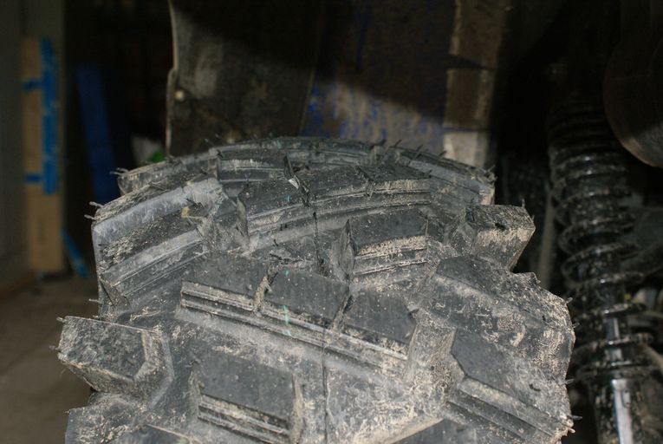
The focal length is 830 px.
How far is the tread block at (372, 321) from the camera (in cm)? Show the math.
Opposite edges: (345, 307), (413, 331)
Actual size ≈ 3.8 cm
Apparent size = √((413 − 345)² + (331 − 307)²) = 72 px
Depth = focal length × actual size ÷ apparent size = 830 × 3.8 ÷ 72 = 43.8 cm
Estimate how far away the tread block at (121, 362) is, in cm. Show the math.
Opposite edges: (56, 348), (173, 371)
Actual size ≈ 6.2 cm
Apparent size = √((173 − 56)² + (371 − 348)²) = 119 px
Depth = focal length × actual size ÷ apparent size = 830 × 6.2 ÷ 119 = 43.2 cm
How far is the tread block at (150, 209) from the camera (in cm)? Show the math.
Opposite edges: (91, 240), (216, 179)
Actual size ≈ 8.8 cm
Apparent size = √((216 − 91)² + (240 − 179)²) = 139 px
Depth = focal length × actual size ÷ apparent size = 830 × 8.8 ÷ 139 = 52.5 cm
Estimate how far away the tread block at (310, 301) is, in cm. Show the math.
Opposite edges: (267, 290), (343, 308)
Actual size ≈ 4.1 cm
Apparent size = √((343 − 267)² + (308 − 290)²) = 78 px
Depth = focal length × actual size ÷ apparent size = 830 × 4.1 ÷ 78 = 43.6 cm
